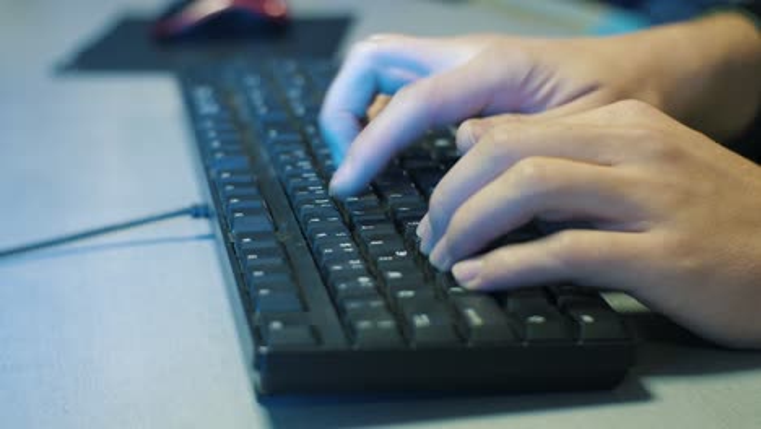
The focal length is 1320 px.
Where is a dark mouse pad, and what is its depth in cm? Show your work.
Position in the image: (197, 52)
Endpoints: (60, 69), (343, 33)
Size in the image = √((343 - 60)² + (69 - 33)²) = 285 px
Actual size ≈ 23.2 cm
Depth = focal length × actual size / size in the image = 1320 × 23.2 / 285 = 107.5 cm
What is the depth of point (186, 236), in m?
0.697
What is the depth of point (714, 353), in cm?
58.2
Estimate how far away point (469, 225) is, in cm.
56.9
